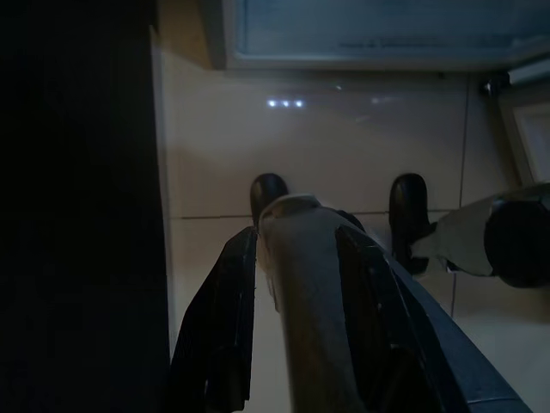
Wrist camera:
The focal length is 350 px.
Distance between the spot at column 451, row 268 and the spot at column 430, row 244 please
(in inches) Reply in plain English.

The direct distance between the spot at column 451, row 268 and the spot at column 430, row 244 works out to 1.8 inches.

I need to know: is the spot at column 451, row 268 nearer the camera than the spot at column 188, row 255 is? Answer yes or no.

yes

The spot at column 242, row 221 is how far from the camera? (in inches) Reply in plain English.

The z-distance from the camera to the spot at column 242, row 221 is 23.3 inches.

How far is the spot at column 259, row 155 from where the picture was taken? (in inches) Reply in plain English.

The range from the camera to the spot at column 259, row 155 is 22.9 inches.

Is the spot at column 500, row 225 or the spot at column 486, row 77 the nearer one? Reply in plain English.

Checking the spot at column 500, row 225 against the spot at column 486, row 77, the one with less depth is the spot at column 500, row 225.

